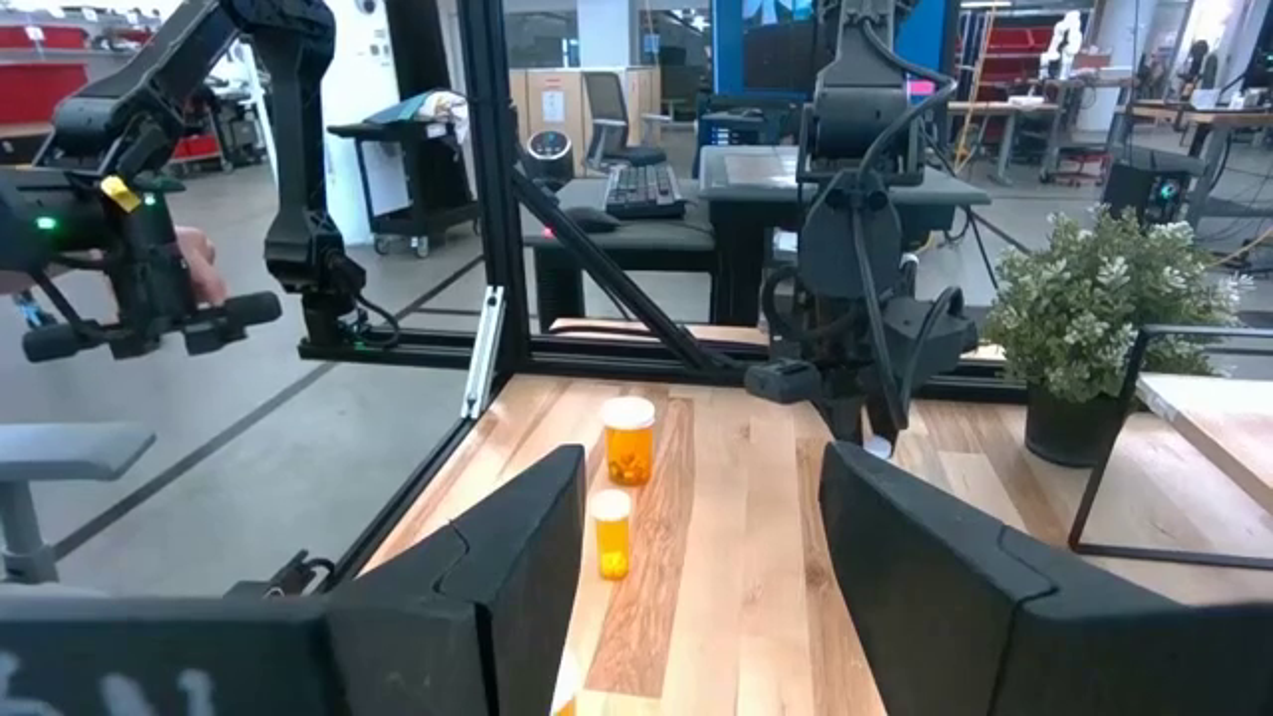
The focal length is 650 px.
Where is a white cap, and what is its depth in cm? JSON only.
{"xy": [625, 410], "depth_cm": 54.8}
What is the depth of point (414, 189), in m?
3.691
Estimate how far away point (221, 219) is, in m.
4.154
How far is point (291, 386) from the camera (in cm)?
254.8
